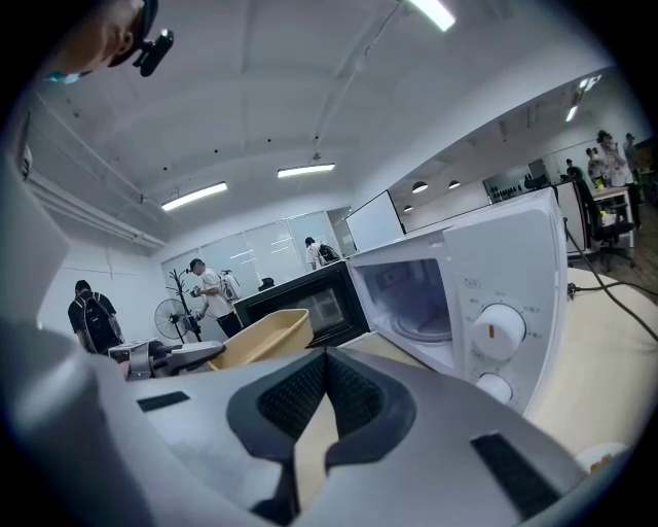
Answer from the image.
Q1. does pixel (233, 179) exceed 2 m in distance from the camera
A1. Yep

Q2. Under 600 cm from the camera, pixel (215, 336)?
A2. Yep

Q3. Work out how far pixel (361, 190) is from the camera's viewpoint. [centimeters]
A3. 396.7 cm

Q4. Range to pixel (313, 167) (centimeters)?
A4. 280.4 cm

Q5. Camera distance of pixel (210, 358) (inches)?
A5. 6.7 in

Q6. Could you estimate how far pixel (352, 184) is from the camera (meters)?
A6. 4.157 m

